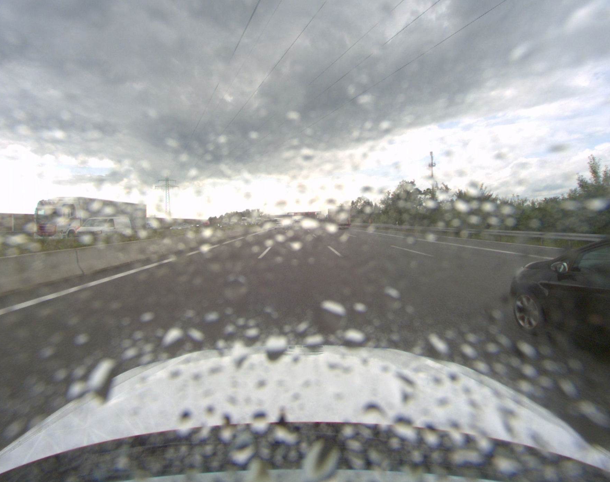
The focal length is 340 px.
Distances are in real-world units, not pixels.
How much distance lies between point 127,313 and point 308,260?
771 centimetres

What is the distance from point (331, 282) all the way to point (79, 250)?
7653 mm

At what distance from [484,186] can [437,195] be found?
2933cm

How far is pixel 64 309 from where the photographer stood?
19.5ft

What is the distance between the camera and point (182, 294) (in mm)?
7111

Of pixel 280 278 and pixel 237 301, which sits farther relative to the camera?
pixel 280 278

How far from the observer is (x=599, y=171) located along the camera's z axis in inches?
800

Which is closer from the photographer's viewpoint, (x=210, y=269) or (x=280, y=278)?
(x=280, y=278)

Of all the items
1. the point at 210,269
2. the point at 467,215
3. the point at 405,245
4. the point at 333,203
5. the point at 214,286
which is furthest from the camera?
the point at 333,203

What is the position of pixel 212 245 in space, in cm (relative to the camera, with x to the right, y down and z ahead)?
(-605, 27, 2171)

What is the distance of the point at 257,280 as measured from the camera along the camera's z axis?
885 cm

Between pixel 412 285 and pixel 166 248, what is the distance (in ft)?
41.7

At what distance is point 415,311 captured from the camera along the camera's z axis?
5697 millimetres

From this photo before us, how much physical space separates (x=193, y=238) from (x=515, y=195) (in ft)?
109

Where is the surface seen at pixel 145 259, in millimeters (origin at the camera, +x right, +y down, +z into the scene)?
(-6706, 747, 13814)

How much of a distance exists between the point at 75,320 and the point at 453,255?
1329 cm

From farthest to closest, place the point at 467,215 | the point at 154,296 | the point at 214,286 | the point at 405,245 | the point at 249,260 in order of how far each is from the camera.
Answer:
the point at 467,215, the point at 405,245, the point at 249,260, the point at 214,286, the point at 154,296

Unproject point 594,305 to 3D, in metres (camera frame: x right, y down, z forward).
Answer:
(2.97, 0.64, 3.65)

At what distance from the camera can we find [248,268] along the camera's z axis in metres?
11.1

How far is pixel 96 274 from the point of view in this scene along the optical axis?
32.7ft

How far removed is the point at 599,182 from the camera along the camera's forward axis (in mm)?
20326

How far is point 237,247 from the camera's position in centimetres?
1999

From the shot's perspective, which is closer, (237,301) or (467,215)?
(237,301)
